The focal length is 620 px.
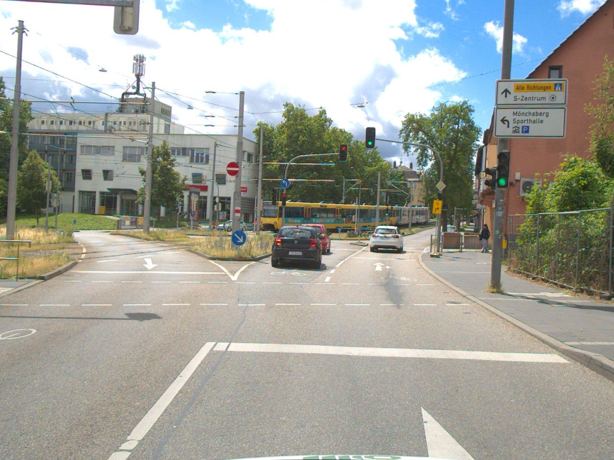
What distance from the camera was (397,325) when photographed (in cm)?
969

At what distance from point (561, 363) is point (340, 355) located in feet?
8.56

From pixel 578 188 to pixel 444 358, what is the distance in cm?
1222

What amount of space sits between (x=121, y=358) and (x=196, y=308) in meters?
3.93

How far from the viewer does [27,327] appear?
29.4 feet

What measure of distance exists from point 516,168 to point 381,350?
69.6 ft

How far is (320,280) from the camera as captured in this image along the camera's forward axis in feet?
56.1

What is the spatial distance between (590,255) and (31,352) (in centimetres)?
1266

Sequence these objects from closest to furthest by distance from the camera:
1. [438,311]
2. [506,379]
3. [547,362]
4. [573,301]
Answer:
[506,379], [547,362], [438,311], [573,301]

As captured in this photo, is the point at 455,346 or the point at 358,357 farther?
the point at 455,346

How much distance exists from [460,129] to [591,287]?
45.0 m

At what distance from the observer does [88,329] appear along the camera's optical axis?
8804 millimetres

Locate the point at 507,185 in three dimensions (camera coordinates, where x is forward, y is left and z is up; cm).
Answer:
(2688, -876, 186)

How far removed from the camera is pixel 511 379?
637cm

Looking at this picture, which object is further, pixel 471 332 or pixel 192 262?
pixel 192 262

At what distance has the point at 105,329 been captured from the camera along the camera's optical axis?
8838 mm

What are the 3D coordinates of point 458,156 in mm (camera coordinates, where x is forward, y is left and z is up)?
(60353, -14876, 6906)

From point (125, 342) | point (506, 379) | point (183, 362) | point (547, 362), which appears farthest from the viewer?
point (125, 342)

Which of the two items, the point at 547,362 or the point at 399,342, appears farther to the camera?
the point at 399,342

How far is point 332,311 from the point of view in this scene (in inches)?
432

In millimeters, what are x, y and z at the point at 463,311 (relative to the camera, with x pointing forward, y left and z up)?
(11491, -2920, -1439)

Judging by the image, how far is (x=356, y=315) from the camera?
10644mm

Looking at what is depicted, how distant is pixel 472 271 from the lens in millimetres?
20949
